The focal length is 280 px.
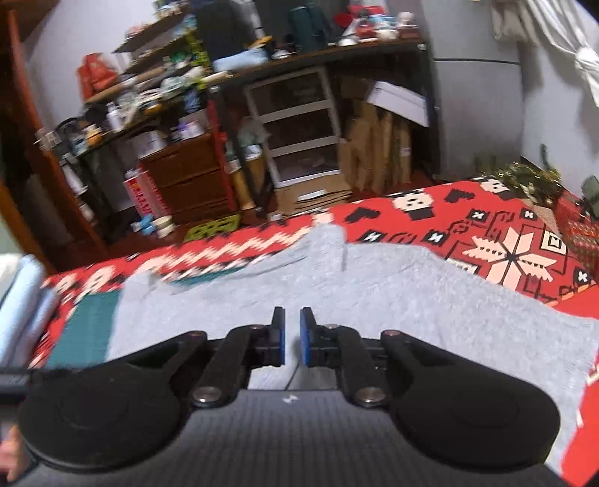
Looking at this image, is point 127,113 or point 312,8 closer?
point 312,8

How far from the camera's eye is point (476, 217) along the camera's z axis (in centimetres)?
26.0

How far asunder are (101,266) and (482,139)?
153.4cm

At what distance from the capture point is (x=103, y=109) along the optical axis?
1.329 m

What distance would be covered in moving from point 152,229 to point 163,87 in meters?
0.935

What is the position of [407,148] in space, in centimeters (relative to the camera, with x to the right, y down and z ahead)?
(58.7, -48.4, 123.7)

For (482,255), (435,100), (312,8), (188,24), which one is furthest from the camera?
(188,24)

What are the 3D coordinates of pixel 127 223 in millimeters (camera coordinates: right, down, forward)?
(-1278, -179, 1946)

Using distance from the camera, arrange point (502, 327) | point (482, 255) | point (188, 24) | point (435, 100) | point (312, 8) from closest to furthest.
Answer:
point (502, 327) < point (482, 255) < point (312, 8) < point (435, 100) < point (188, 24)

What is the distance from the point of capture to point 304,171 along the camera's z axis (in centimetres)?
164.9

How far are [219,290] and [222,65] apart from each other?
1.152 m

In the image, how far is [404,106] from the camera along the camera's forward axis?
3.493ft

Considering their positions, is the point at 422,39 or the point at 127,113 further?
the point at 127,113

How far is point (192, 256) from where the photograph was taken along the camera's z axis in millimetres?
368

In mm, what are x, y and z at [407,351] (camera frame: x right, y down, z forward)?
(36, 32, 74)

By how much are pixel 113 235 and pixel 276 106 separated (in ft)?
5.054

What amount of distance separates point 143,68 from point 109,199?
1.188m

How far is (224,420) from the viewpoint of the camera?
4.8 centimetres

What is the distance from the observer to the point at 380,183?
1.318 m

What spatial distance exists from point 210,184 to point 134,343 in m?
1.368

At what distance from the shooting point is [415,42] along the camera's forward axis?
2.804 ft

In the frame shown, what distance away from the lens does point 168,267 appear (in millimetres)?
364
